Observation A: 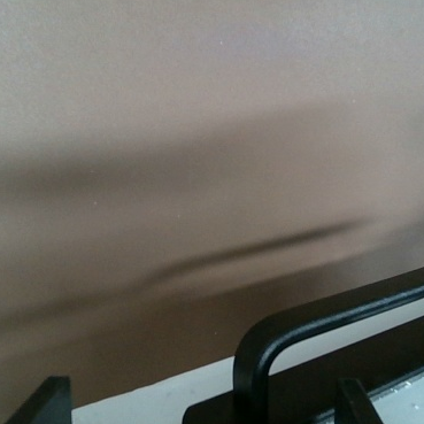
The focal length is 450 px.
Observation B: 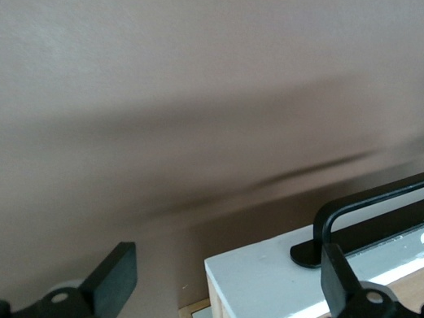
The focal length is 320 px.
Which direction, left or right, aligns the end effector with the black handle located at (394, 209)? right
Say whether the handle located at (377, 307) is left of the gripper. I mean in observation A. nope
